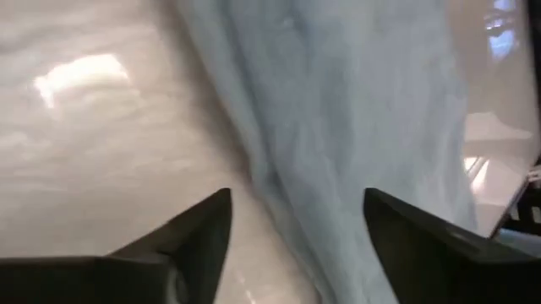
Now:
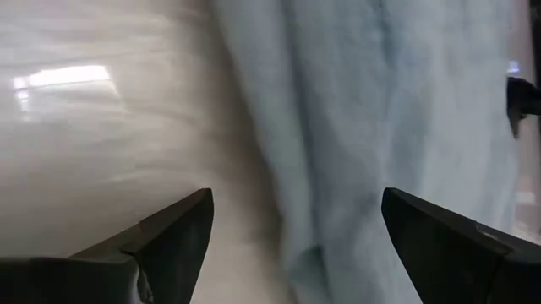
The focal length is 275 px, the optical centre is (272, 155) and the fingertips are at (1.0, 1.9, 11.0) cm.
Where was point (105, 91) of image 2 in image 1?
[119, 78]
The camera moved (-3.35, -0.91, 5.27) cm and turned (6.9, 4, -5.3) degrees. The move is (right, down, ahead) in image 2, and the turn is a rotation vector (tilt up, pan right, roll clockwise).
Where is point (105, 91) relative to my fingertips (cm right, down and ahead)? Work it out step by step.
Same point in image 1: (119, 78)
Lens distortion: small
Corrected for the turn = (119, 78) rotated by (-6.9, -4, 5.3) degrees = (104, 96)
Shift in y = 96 − 91 = 5 px, too small to triangulate
Estimated depth ≈ 9.6 cm
Right of the camera = (x − centre x) × depth / focal length = (105 − 272) × 9.6 / 275 = -5.8 cm
Down from the camera = (y − centre y) × depth / focal length = (91 − 155) × 9.6 / 275 = -2.2 cm
Offset = (right, down, depth) − fingertips = (-5.8, -2.2, 9.6) − (1.0, 1.9, 11.0) = (-6.8, -4.1, -1.4) cm
If I closed now, would that point be between the fingertips? no
